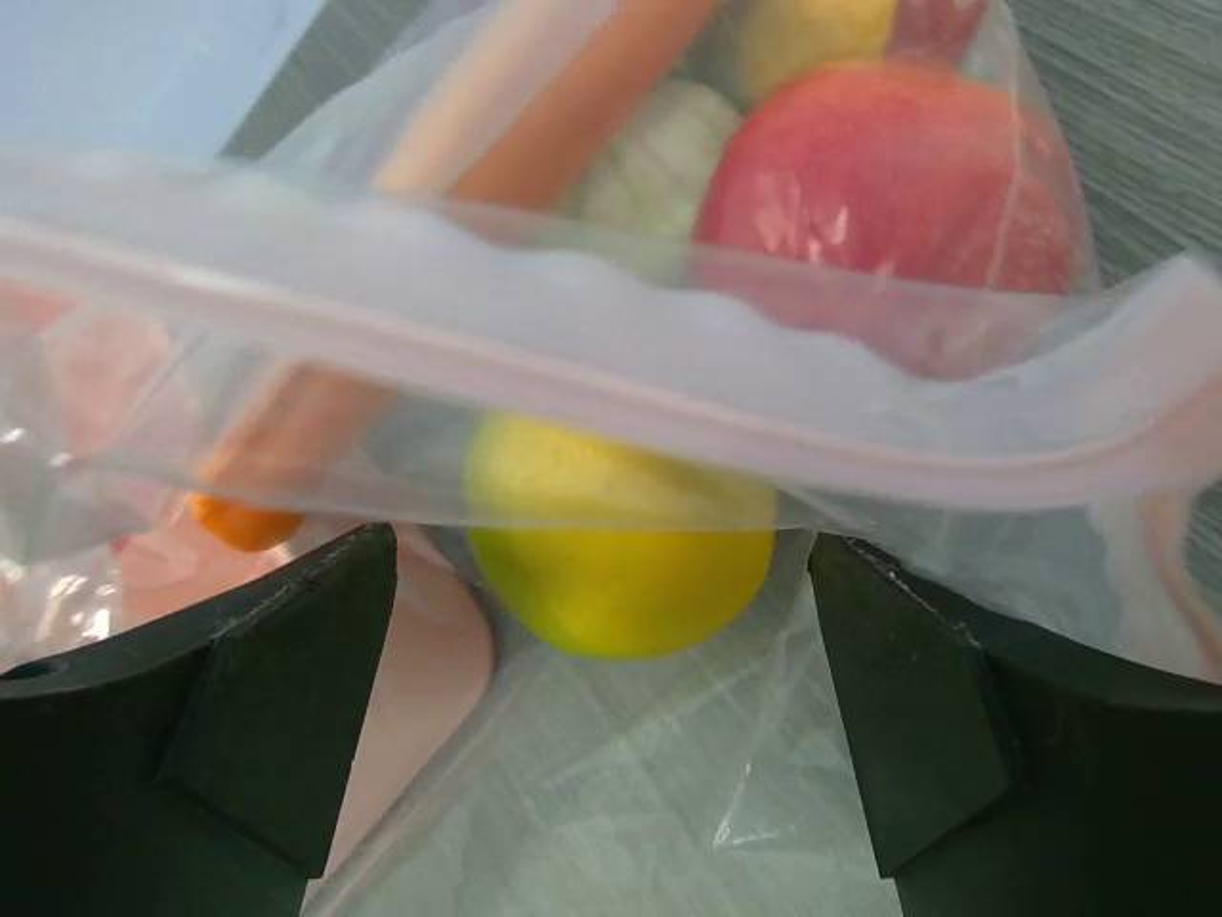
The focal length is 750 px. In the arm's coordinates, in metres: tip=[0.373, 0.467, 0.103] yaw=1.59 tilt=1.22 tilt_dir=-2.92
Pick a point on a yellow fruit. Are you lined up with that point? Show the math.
Yellow fruit: pixel (621, 547)
Spot straight below the gripper: (599, 547)
Gap right in the picture ≈ 0.004 m
Gap up in the picture ≈ -0.001 m
Picture right, in the arm's axes = (cos(yaw), sin(yaw)) = (cos(1.59), sin(1.59)) = (-0.019, 1.000)
Picture up, in the arm's axes = (-sin(yaw), cos(yaw)) = (-1.000, -0.019)
Move = gap right × picture right + gap up × picture up = 0.004 × (-0.019, 1.000) + (-0.001) × (-1.000, -0.019) = (0.001, 0.004) m
Target = tip + move = (0.373, 0.467) + (0.001, 0.004) = (0.374, 0.471) m
Length of the move = √(0.001² + 0.004²) = 0.004 m
Lined up (within 0.02 m)? 0.004 < 0.02, so yes
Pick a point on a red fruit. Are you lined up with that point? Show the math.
Red fruit: pixel (888, 193)
Spot straight below the gripper: (599, 547)
Gap right in the picture ≈ 0.062 m
Gap up in the picture ≈ 0.057 m
Picture right, in the arm's axes = (cos(yaw), sin(yaw)) = (cos(1.59), sin(1.59)) = (-0.019, 1.000)
Picture up, in the arm's axes = (-sin(yaw), cos(yaw)) = (-1.000, -0.019)
Move = gap right × picture right + gap up × picture up = 0.062 × (-0.019, 1.000) + 0.057 × (-1.000, -0.019) = (-0.058, 0.061) m
Target = tip + move = (0.373, 0.467) + (-0.058, 0.061) = (0.315, 0.528) m
Length of the move = √((-0.058)² + 0.061²) = 0.084 m
Lined up (within 0.02 m)? 0.084 ≥ 0.02, so no
